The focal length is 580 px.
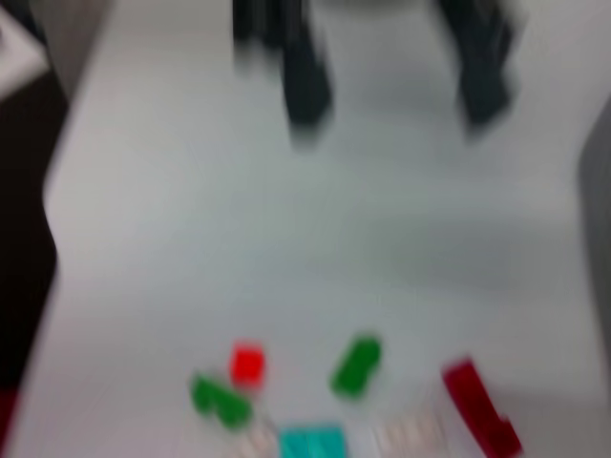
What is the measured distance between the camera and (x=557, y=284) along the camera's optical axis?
34.8 cm

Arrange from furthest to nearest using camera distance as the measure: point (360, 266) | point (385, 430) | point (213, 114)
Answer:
point (213, 114)
point (360, 266)
point (385, 430)

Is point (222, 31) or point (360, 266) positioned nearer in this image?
point (360, 266)

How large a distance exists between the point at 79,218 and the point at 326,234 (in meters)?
0.156

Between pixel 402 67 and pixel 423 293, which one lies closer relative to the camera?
pixel 423 293

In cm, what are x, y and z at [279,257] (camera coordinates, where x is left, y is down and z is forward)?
(2.0, 1.5, 35.5)

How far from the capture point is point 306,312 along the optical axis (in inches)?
13.27

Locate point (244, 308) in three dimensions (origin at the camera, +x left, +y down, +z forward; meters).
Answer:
(0.039, 0.044, 0.337)

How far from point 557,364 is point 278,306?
0.159 metres

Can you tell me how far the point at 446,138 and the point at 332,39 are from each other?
0.405 feet

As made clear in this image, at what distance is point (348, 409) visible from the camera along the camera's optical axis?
1.013 feet

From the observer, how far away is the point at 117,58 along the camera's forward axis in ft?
1.425

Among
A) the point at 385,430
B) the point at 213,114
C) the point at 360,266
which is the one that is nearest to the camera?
the point at 385,430

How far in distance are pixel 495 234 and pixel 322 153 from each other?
0.125 meters

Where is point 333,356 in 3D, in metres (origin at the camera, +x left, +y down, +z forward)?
(-0.012, 0.069, 0.324)

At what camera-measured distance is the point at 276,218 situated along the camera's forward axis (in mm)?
369

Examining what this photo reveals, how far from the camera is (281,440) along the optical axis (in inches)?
11.69

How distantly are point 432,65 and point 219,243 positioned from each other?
21.4cm

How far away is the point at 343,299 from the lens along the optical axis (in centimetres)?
34.1

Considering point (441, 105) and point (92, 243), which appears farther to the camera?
point (441, 105)

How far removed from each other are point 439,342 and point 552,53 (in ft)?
0.839

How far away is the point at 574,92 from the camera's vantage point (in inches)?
16.76

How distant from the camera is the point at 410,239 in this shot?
1.188 feet
